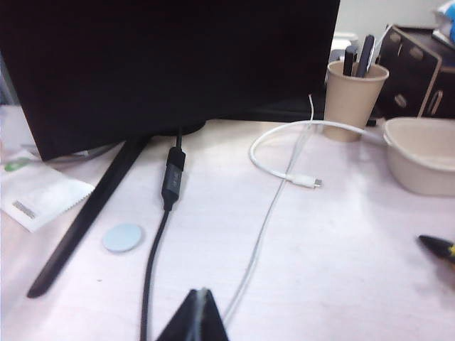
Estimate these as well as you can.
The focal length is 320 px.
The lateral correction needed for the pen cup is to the right.
